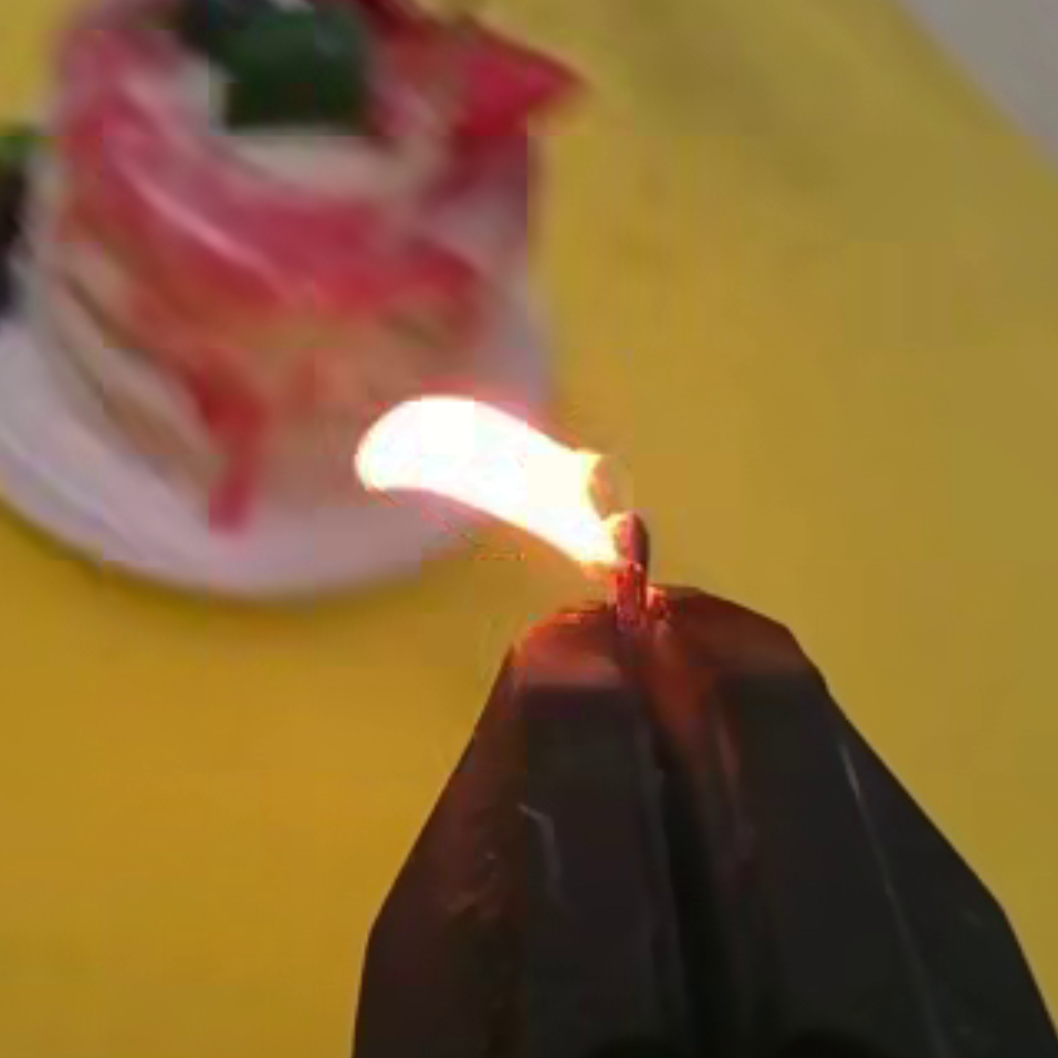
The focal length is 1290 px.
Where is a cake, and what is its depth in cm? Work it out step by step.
Position in the image: (257, 276)
Opposite edges: (61, 38), (473, 362)
Size in the image = √((473 - 61)² + (362 - 38)²) = 524 px
True size ≈ 8.4 cm
Distance from the camera = focal length · true size / size in the image = 1290 · 8.4 / 524 = 20.7 cm
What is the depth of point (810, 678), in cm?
8.1
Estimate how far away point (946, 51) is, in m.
0.417
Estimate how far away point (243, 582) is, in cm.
21.9
